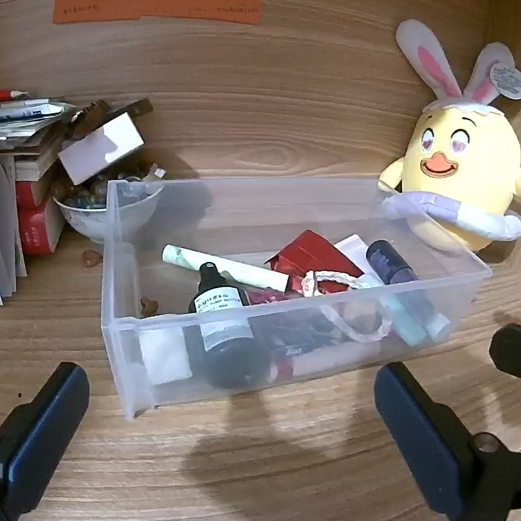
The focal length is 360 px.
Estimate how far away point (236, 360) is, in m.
0.186
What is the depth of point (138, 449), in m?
0.176
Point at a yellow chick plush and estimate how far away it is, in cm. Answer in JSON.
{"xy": [461, 171], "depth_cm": 30.8}
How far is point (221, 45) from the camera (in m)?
0.322
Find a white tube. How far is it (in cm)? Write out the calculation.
Location: (263, 278)
Opposite edges: (162, 253), (288, 284)
Span in the image = √((288 − 162)² + (284 − 253)²) = 130 px
Actual span ≈ 10.7 cm
Depth = focal length × actual span ÷ span in the image = 360 × 10.7 ÷ 130 = 29.6 cm
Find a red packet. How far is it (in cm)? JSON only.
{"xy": [309, 252], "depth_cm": 29.8}
